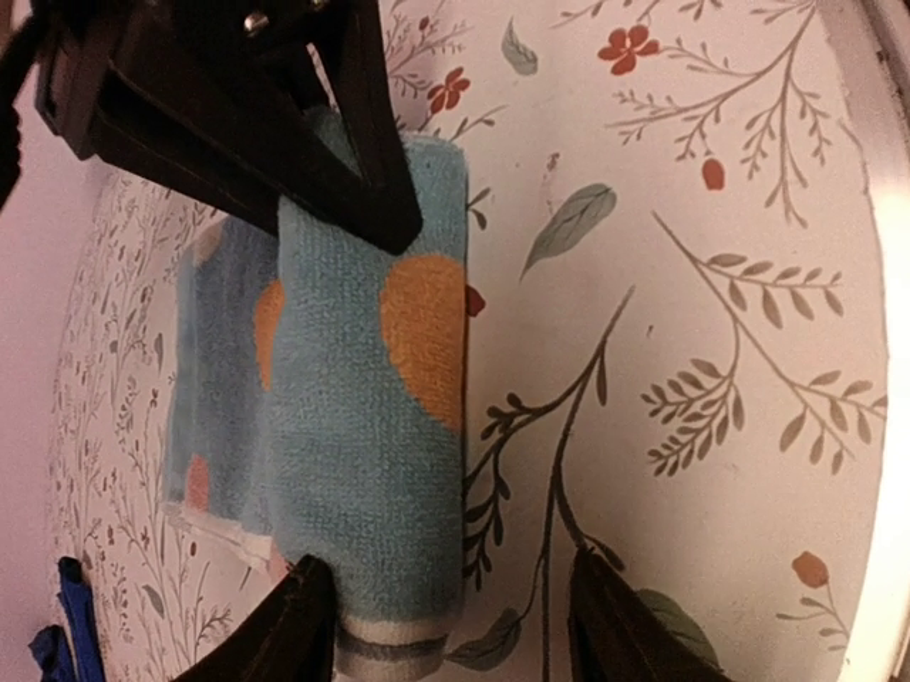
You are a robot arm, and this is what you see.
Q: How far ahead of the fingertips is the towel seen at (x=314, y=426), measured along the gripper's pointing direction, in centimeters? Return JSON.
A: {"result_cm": 1.5}
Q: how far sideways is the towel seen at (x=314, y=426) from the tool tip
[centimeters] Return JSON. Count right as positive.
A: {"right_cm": -2.8}
